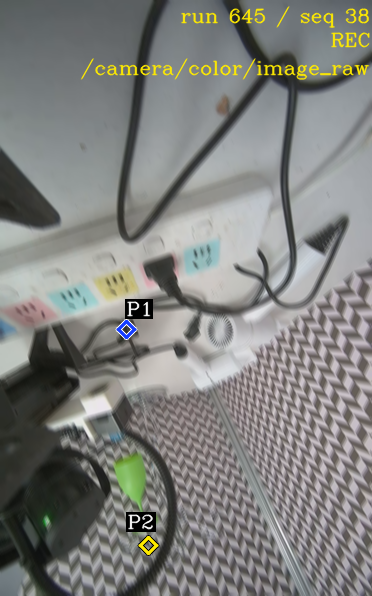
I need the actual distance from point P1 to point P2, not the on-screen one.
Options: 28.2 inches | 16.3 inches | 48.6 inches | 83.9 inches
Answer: 28.2 inches
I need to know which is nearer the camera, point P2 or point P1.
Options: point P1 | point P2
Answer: point P1
